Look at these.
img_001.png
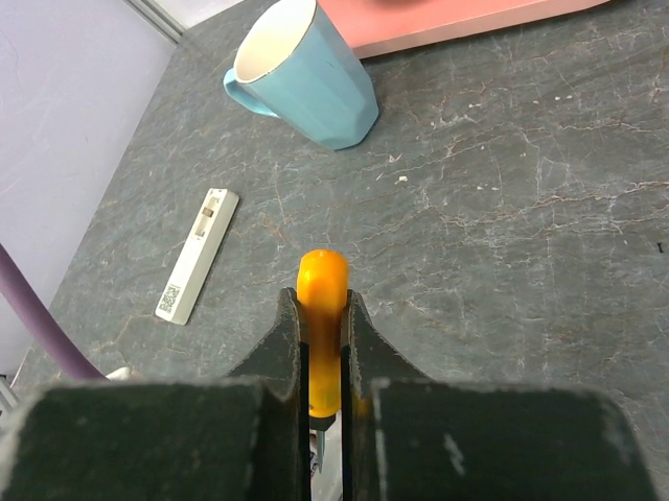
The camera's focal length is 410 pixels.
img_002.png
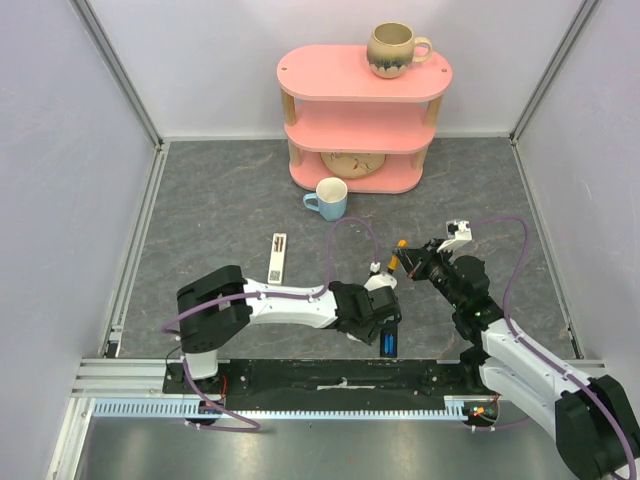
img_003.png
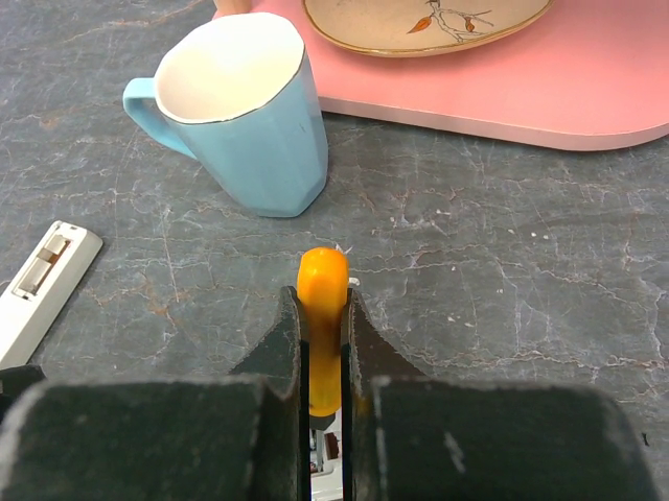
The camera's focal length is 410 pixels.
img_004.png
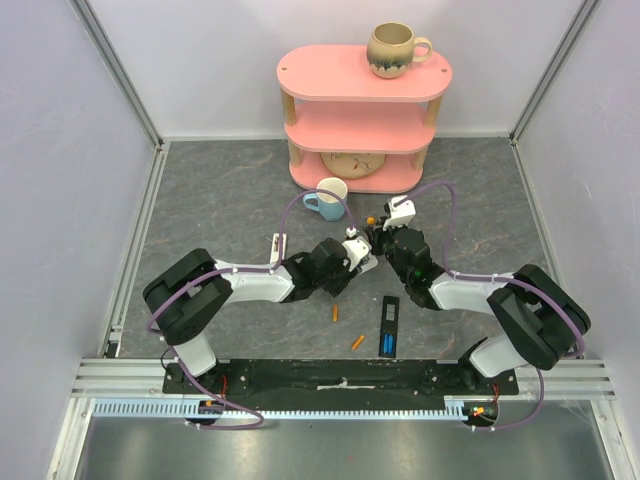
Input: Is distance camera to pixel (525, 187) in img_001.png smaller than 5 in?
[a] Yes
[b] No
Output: b
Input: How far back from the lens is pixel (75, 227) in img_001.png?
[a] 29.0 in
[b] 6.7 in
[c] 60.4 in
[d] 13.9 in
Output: a
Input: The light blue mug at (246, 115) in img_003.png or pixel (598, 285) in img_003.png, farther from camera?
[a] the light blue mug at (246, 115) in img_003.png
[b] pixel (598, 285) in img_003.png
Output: b
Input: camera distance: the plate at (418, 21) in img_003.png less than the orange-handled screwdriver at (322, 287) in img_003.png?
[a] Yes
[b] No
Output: b
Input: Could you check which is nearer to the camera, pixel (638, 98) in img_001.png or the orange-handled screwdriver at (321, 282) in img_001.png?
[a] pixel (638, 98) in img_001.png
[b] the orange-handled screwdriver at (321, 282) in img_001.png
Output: b
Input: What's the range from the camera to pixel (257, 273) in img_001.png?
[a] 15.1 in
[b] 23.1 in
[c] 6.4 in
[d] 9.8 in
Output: a
